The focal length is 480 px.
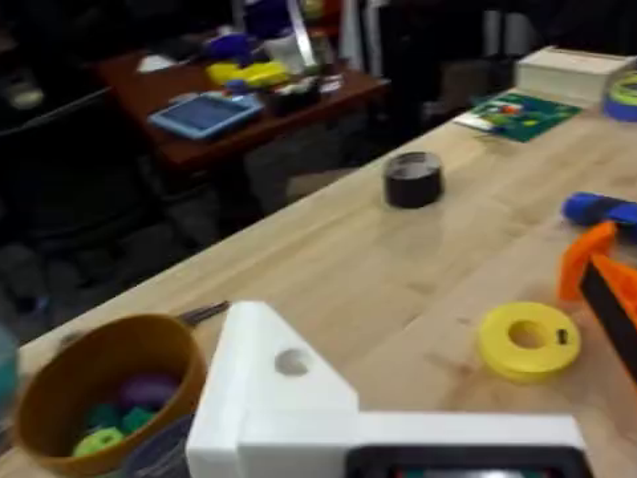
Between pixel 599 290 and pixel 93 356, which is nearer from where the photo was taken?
pixel 599 290

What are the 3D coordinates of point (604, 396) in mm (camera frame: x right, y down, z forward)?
(243, 134, 391)

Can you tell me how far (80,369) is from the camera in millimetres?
450

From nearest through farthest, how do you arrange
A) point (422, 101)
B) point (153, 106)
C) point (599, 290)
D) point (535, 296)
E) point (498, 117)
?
point (599, 290)
point (535, 296)
point (498, 117)
point (153, 106)
point (422, 101)

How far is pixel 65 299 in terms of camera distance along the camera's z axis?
2318mm

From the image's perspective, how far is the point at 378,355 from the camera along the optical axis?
1.575 ft

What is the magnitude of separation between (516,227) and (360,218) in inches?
8.43

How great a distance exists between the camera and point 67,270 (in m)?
2.523

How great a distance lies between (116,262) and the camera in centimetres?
249.1

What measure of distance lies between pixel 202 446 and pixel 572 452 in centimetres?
8.1

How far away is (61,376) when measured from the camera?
437 mm

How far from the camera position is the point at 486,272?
54.6cm

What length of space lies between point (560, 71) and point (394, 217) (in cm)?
49.8

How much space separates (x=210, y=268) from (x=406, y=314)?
28.5 cm

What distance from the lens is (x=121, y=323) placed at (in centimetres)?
45.6

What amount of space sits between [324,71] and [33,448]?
4.806ft

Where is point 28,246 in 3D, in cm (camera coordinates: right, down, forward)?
(-101.6, 2.6, 178.9)

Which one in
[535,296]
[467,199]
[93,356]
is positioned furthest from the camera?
[467,199]

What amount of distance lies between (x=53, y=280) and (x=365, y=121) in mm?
2102

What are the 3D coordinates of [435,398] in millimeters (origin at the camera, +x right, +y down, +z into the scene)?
(106, 143, 425)

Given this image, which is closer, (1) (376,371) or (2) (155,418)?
(2) (155,418)

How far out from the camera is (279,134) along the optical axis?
138.0cm

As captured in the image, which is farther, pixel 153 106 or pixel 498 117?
pixel 153 106
